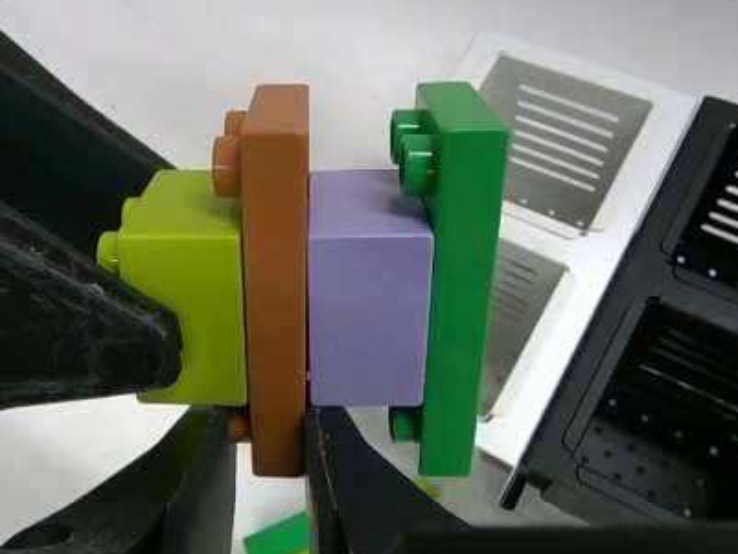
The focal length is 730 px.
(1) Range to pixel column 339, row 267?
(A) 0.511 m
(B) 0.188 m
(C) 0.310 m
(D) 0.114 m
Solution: (D) 0.114 m
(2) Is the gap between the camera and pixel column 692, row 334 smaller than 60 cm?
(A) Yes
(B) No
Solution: (A) Yes
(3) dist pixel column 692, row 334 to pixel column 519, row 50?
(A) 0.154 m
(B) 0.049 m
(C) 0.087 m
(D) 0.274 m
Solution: (A) 0.154 m
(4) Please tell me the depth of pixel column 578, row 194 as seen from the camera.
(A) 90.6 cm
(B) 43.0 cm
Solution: (B) 43.0 cm
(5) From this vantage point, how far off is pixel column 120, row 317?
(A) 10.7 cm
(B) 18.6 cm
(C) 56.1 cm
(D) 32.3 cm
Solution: (A) 10.7 cm
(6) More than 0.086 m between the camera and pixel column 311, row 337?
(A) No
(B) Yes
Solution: (B) Yes
